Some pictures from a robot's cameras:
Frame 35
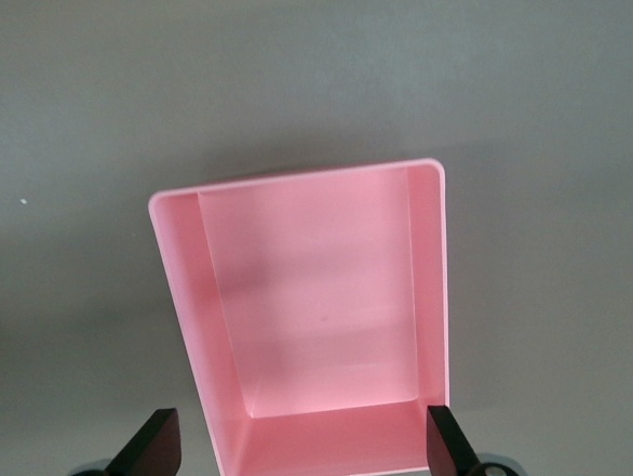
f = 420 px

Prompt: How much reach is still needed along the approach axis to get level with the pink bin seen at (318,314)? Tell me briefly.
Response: Approximately 12.4 inches.

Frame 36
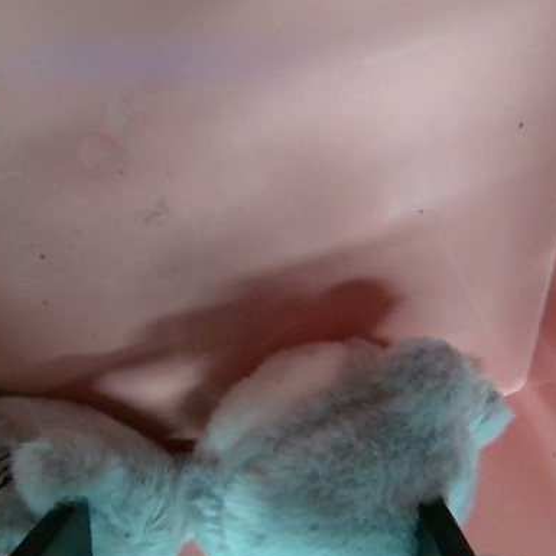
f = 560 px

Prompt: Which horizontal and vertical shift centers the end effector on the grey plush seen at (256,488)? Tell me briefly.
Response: Adjust 0.1 inches right and 0.7 inches up.

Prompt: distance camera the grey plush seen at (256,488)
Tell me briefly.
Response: About 5.3 inches from the camera.

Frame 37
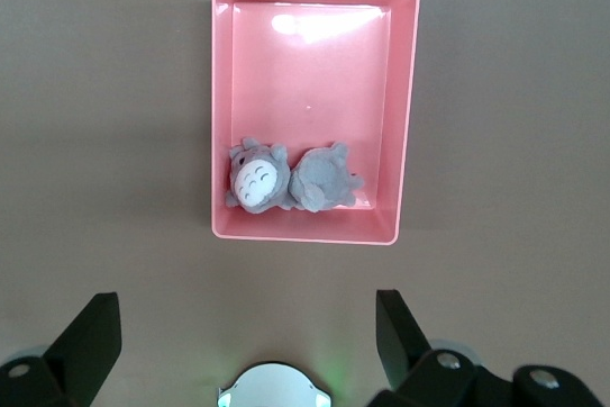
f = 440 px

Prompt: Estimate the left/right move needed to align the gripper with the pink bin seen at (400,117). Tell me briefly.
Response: It comes to 6.7 inches right.

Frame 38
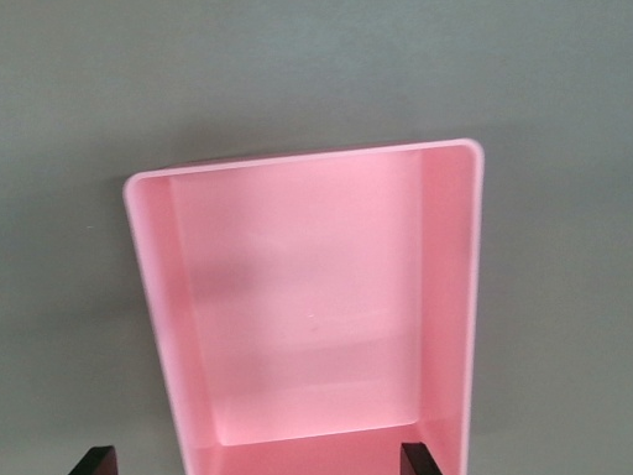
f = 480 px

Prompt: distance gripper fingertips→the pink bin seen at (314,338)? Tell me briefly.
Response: The gap is 12.2 inches.

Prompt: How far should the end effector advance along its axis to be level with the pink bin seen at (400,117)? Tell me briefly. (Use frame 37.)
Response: 15.3 inches more.

